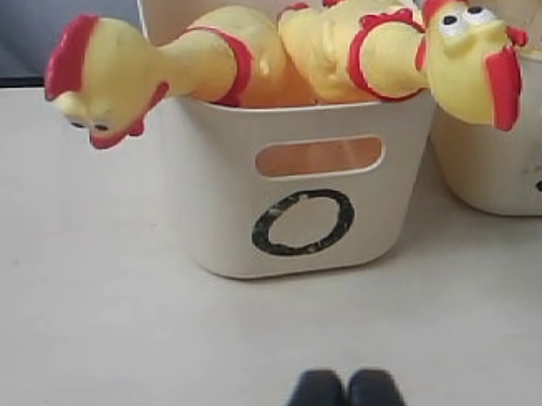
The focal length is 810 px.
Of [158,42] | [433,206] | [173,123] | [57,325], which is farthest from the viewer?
[433,206]

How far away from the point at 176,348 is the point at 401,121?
19.1 centimetres

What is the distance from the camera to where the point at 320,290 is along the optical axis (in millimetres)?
539

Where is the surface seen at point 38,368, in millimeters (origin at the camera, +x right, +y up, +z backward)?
(-133, -95, -484)

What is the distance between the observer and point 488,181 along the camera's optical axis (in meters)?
0.58

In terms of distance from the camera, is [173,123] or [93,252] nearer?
[173,123]

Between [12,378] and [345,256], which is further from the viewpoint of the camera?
[345,256]

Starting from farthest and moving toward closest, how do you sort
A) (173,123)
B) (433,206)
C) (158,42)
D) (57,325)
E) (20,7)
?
(20,7) > (433,206) > (158,42) > (57,325) > (173,123)

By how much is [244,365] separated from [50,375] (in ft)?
0.36

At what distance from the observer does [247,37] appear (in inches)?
19.60

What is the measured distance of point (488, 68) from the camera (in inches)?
11.97

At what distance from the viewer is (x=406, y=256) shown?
1.857 ft

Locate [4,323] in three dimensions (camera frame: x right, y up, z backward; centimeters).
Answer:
(-16.0, -7.3, -50.9)

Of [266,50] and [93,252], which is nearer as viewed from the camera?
[266,50]

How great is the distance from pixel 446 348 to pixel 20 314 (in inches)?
10.37

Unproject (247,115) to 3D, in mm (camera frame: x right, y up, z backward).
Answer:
(-12, 47, -440)

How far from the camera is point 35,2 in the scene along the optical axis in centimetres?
85.7

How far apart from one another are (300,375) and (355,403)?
39.0 centimetres

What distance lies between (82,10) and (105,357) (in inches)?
18.30

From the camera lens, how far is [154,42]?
0.53 m

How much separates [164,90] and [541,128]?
0.27m

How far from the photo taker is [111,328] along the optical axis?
0.51 m

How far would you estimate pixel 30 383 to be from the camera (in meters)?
0.48
